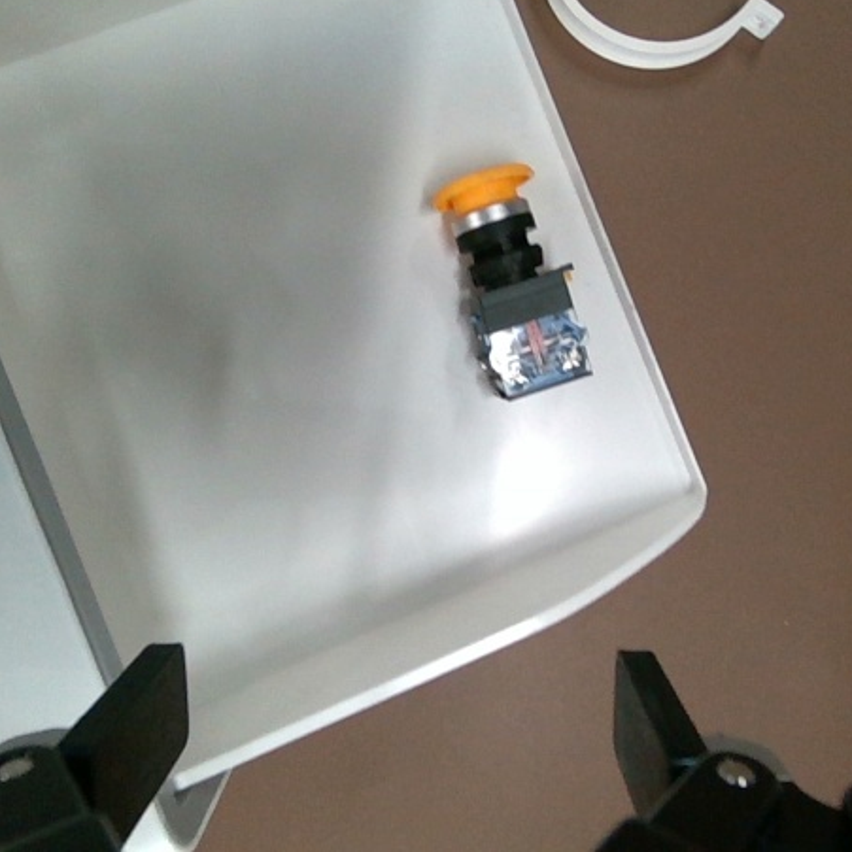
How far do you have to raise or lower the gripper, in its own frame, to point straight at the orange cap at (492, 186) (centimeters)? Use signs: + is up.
12.4

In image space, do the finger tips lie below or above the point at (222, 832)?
above

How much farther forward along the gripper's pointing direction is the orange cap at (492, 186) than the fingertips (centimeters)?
11.1

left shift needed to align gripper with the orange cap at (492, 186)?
no

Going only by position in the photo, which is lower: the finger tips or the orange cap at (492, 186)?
the finger tips

